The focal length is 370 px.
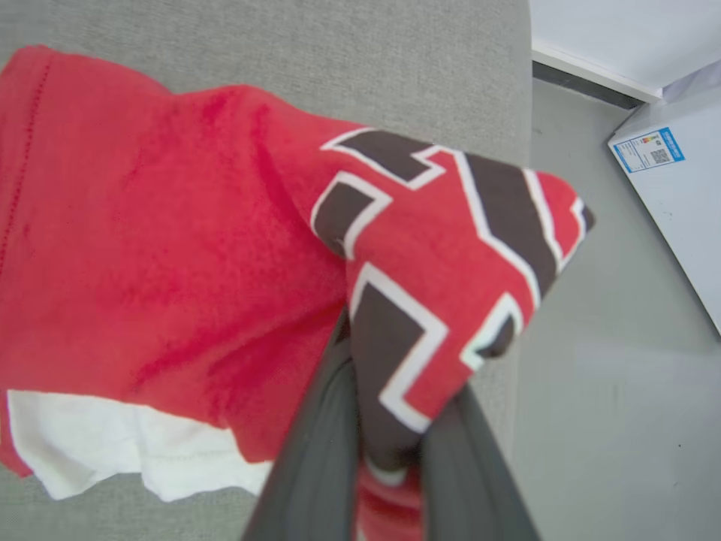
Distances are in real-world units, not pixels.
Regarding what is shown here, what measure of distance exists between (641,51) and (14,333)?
85.3cm

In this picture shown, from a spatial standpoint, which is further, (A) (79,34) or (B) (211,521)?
(B) (211,521)

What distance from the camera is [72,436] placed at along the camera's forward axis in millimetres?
149

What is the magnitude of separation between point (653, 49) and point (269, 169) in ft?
2.530

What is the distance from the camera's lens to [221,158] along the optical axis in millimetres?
135

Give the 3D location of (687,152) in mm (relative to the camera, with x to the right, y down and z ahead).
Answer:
(608, -219, 626)

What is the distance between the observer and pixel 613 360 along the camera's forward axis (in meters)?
0.727

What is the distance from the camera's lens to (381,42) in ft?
0.682

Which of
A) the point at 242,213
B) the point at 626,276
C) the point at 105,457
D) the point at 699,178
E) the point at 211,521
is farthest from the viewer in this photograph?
the point at 626,276

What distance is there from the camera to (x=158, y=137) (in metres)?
0.140

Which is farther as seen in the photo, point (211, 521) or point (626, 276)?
point (626, 276)

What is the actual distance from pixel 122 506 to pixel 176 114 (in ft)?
0.585

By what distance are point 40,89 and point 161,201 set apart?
60 millimetres

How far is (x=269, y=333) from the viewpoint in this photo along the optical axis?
0.431 feet

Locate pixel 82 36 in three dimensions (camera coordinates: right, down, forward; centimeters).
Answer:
(-12.5, -10.5, 16.4)

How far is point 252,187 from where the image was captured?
132mm

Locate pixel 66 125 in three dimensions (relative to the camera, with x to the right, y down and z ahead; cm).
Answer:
(-10.8, -5.3, 13.7)

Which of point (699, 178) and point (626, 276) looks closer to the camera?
point (699, 178)

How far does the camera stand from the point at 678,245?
74.4 centimetres

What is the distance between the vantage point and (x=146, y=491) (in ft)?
0.577

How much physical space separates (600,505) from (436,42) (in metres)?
0.893

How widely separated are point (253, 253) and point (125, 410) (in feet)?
0.274

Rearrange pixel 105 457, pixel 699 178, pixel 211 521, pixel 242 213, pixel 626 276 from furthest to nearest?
pixel 626 276, pixel 699 178, pixel 211 521, pixel 105 457, pixel 242 213
